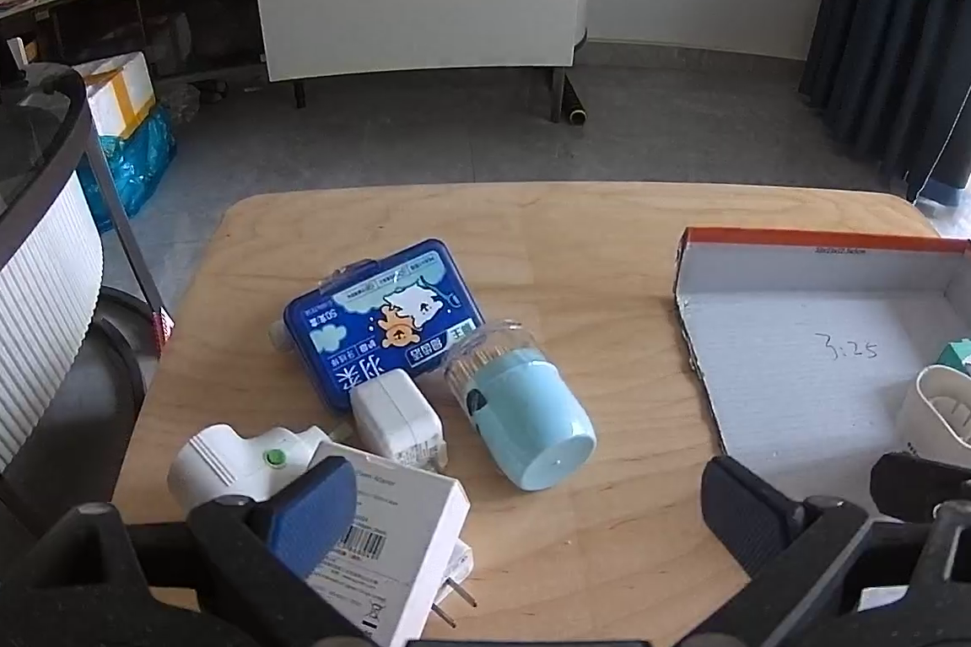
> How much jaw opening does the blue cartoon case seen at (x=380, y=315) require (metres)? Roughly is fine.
Close to 0.06 m.
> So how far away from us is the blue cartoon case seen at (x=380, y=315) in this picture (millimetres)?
Its depth is about 285 mm.
